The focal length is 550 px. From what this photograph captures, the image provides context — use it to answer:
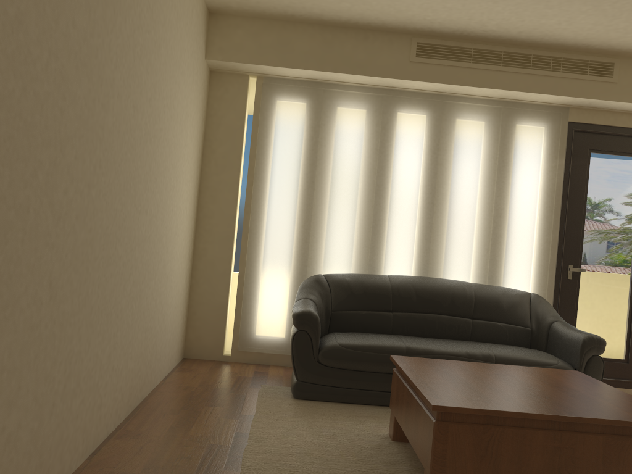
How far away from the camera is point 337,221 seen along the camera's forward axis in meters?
4.96

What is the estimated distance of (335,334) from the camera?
4.21 meters

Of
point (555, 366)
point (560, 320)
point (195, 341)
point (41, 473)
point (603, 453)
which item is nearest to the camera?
point (41, 473)

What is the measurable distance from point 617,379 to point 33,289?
505 centimetres

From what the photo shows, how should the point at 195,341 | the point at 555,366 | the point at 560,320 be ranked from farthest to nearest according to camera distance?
1. the point at 195,341
2. the point at 560,320
3. the point at 555,366

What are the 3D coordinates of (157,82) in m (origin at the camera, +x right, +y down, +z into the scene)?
(-0.94, -0.92, 3.26)

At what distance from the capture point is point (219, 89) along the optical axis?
16.2 feet

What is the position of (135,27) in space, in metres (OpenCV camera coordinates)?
(-0.91, -1.06, 2.77)

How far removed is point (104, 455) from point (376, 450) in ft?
4.71

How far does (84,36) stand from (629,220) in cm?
491

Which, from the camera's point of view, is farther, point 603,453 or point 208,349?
point 208,349

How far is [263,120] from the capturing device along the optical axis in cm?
494

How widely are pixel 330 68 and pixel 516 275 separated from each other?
8.23 feet

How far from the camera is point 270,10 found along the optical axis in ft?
14.8

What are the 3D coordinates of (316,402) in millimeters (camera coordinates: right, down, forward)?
(2, 1176, 3885)

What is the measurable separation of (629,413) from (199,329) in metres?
3.47

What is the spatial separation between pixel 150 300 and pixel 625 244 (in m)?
4.29

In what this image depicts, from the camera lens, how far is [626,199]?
5140 mm

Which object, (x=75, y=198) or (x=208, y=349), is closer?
(x=75, y=198)

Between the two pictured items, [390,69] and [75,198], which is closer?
[75,198]

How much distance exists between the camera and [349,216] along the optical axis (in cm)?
496

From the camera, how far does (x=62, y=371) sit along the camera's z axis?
88.3 inches

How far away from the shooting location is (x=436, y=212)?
499cm
